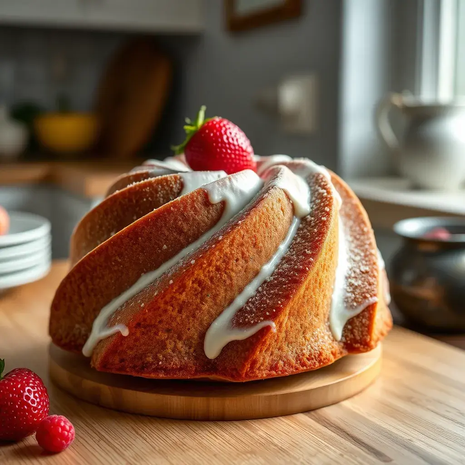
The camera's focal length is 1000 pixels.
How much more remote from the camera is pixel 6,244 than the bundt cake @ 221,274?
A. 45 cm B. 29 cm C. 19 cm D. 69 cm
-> B
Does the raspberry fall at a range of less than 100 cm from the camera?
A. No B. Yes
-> B
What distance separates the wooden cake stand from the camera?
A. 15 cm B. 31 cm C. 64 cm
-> C
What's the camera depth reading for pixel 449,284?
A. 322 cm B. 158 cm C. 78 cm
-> C
